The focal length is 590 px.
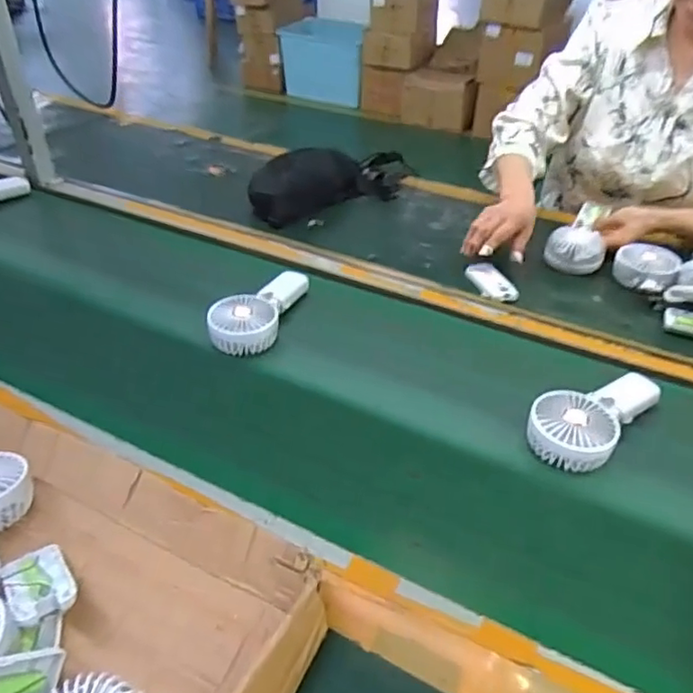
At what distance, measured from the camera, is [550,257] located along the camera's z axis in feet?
3.076

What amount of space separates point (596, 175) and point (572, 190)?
64 mm

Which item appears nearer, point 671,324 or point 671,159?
point 671,324

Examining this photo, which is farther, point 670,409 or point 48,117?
point 48,117

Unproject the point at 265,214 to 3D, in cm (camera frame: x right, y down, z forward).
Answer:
(-13.8, -22.6, 101.0)

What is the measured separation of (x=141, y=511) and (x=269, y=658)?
207 mm

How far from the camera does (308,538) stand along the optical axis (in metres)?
0.542

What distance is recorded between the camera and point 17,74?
1012mm

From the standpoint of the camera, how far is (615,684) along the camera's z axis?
1.461 ft

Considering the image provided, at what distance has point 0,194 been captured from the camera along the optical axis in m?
1.067

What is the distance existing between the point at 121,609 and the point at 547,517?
393 millimetres

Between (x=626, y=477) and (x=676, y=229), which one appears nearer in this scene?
(x=626, y=477)

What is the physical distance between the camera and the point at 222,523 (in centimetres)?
50.8

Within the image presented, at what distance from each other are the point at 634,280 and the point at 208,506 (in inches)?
27.56

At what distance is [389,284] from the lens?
89.4 cm

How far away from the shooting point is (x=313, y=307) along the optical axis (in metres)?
0.846

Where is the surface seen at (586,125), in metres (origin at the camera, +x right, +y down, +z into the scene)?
(0.419, -0.386, 1.031)

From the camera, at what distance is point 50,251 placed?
1.108 m

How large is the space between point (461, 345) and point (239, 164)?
70.7 centimetres

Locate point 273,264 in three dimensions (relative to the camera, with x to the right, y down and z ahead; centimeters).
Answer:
(-11.6, -13.0, 93.0)

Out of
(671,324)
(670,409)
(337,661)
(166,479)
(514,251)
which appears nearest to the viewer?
(337,661)

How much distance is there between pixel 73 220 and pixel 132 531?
32.15 inches

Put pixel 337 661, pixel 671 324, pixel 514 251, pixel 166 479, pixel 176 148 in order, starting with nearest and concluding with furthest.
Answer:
pixel 337 661
pixel 166 479
pixel 671 324
pixel 514 251
pixel 176 148
